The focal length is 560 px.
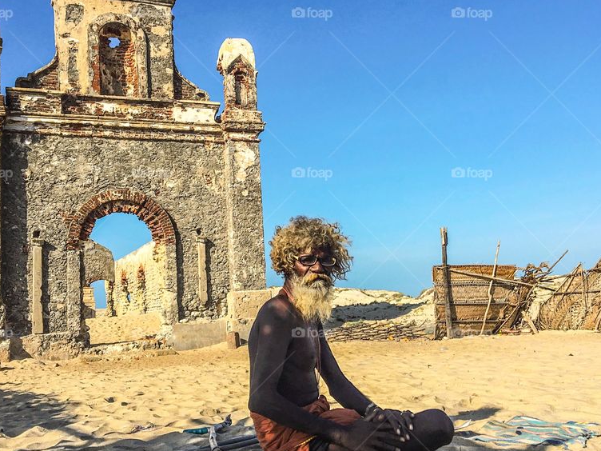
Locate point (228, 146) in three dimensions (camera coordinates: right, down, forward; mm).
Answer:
(-1699, -1869, 13314)

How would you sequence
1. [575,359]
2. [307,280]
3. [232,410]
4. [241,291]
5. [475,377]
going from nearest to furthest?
[307,280], [232,410], [475,377], [575,359], [241,291]

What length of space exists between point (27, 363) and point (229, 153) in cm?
618

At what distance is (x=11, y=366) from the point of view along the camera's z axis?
1076cm

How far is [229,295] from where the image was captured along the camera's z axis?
1297 centimetres

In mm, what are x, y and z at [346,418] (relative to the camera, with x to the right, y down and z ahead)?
(285, 1197, 3495)

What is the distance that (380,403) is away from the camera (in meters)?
6.18

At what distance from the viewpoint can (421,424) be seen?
3377 millimetres

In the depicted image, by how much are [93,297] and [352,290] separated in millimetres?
12557

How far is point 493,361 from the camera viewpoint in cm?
925

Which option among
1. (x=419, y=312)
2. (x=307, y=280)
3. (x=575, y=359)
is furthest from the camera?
(x=419, y=312)

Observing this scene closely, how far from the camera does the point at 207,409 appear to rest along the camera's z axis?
6.09 meters

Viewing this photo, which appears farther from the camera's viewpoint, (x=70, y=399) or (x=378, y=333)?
(x=378, y=333)

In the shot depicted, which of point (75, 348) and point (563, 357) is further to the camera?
point (75, 348)

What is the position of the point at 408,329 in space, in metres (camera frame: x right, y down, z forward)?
(2.88, 2.78, 14.99)

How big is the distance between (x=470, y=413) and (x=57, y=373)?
744cm

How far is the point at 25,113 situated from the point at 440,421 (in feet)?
38.0

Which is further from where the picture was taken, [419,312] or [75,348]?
[419,312]

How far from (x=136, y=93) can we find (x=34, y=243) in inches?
165

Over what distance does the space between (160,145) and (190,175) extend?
970 mm

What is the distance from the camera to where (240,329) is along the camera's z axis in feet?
41.7

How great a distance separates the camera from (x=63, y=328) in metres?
11.8

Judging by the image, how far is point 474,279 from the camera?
14.6 m
